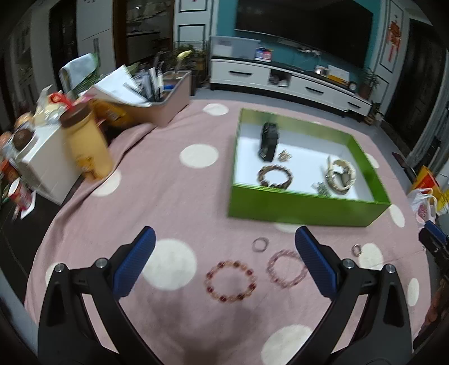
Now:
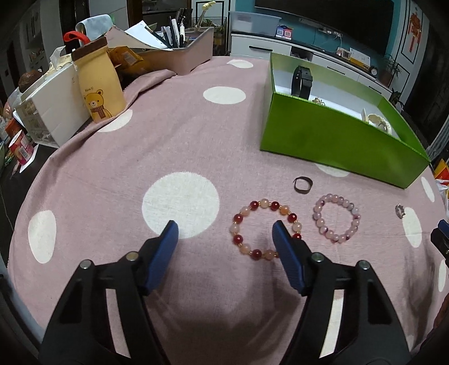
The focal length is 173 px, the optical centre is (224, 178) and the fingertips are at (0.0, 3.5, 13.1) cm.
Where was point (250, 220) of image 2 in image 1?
[218, 275]
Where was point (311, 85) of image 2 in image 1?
[276, 143]
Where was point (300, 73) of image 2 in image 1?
[267, 131]
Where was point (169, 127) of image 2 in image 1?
[153, 195]
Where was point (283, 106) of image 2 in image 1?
[242, 193]
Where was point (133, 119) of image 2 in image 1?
[122, 183]
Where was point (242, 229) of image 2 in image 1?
[213, 282]
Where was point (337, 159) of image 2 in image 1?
[293, 219]
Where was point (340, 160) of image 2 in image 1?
[296, 219]
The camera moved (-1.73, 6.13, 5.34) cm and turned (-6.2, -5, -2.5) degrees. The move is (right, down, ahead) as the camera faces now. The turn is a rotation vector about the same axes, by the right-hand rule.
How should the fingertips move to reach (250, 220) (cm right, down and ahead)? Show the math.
Same point in image 1: (218, 275)
Lens distortion: too large to triangulate
Estimated depth ≈ 14.5 cm
Right of the camera = (x − centre x) × depth / focal length = (250 − 224) × 14.5 / 173 = 2.2 cm
Down from the camera = (y − centre y) × depth / focal length = (220 − 178) × 14.5 / 173 = 3.5 cm
From the fingertips = (right, down, depth) − fingertips = (2.2, 3.5, 14.5) − (0.0, 3.5, 13.1) = (2.2, 0.0, 1.4) cm
Between the fingers? maybe
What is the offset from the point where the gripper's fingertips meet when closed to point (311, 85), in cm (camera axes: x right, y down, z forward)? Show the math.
Same point in image 1: (276, 143)
Lens distortion: too large to triangulate
Estimated depth ≈ 22.9 cm
Right of the camera ≈ 14.3 cm
Down from the camera ≈ -15.2 cm
From the fingertips = (right, down, depth) − fingertips = (14.3, -15.2, 22.9) − (0.0, 3.5, 13.1) = (14.3, -18.7, 9.8) cm
Between the fingers? no
